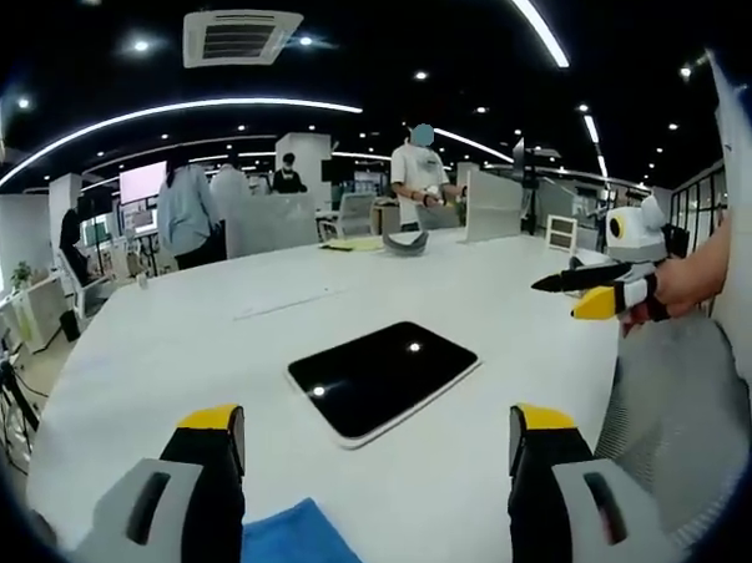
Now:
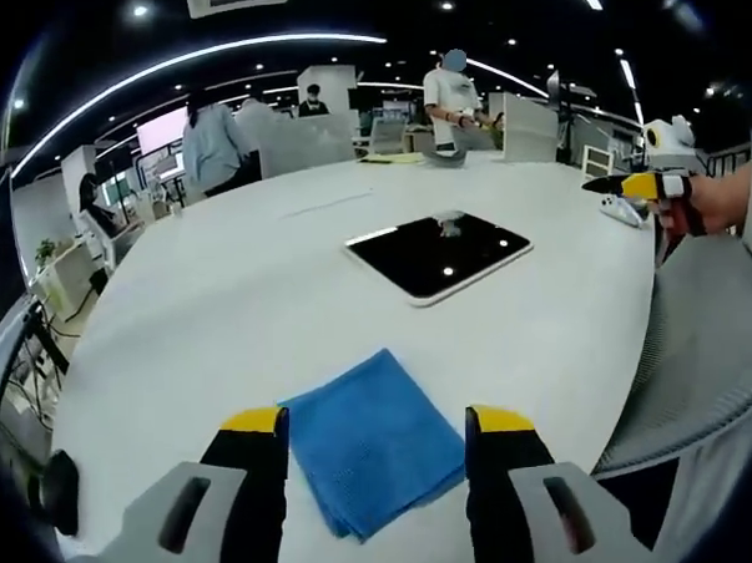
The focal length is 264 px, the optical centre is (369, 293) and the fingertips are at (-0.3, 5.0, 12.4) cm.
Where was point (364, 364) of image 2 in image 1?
[290, 511]
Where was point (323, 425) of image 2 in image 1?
[254, 557]
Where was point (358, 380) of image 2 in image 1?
[286, 525]
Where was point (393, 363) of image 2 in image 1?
[316, 512]
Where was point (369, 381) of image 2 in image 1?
[295, 527]
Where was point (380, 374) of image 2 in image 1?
[305, 522]
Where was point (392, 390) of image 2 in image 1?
[315, 538]
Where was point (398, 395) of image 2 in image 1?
[320, 543]
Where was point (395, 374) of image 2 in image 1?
[318, 523]
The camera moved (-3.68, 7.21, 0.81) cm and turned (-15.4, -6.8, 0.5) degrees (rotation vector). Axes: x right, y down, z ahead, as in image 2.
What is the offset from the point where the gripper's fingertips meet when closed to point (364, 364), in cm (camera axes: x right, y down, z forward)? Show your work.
Same point in image 1: (290, 511)
Lens distortion: too large to triangulate
Depth ≈ 18.1 cm
Right of the camera = (x - centre x) * depth / focal length = (364 - 369) * 18.1 / 264 = -0.3 cm
Down from the camera = (y - centre y) * depth / focal length = (364 - 293) * 18.1 / 264 = 4.9 cm
From the fingertips = (right, down, depth) - fingertips = (-0.3, 4.9, 18.1) - (-0.3, 5.0, 12.4) = (0.0, -0.1, 5.7) cm
Between the fingers? no
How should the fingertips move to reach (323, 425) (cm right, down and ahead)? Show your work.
Same point in image 1: (254, 557)
Lens distortion: too large to triangulate
Depth ≈ 14.8 cm
Right of the camera ≈ -2.8 cm
Down from the camera ≈ 8.2 cm
From the fingertips = (right, down, depth) - fingertips = (-2.8, 8.2, 14.8) - (-0.3, 5.0, 12.4) = (-2.5, 3.2, 2.4) cm
Between the fingers? no
